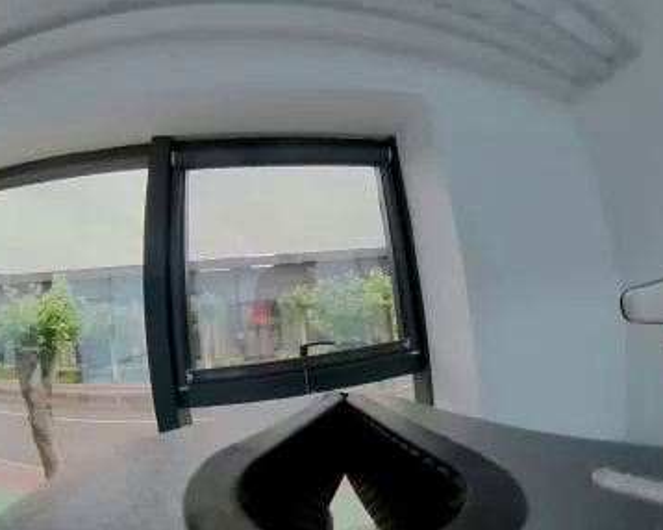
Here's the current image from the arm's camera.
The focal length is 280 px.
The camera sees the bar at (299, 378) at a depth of 85.9cm.
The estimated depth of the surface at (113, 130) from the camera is 76.0cm.
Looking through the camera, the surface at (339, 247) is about 102.2cm away.
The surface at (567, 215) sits 91.6cm from the camera.
